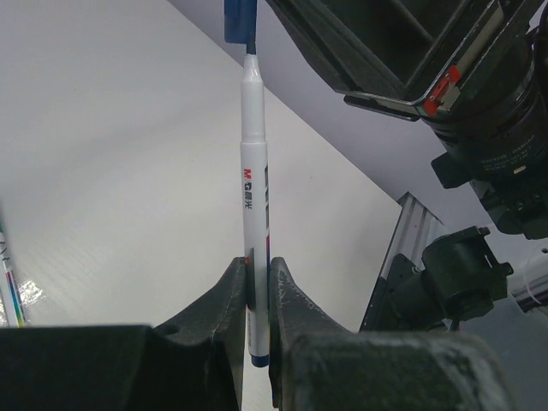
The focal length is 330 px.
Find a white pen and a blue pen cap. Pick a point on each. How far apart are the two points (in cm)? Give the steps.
White pen: pixel (254, 171), depth ≈ 12.2 cm
Blue pen cap: pixel (240, 20), depth ≈ 11.4 cm
Gap across the image ≈ 5.2 cm
Depth gap = 12.2 − 11.4 = 0.8 cm
Straight-line distance = √(gap across the image² + depth gap²) = √(5.2² + 0.8²) = 5.3 cm
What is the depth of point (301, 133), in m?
0.625
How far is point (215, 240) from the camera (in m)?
0.377
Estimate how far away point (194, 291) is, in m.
0.328
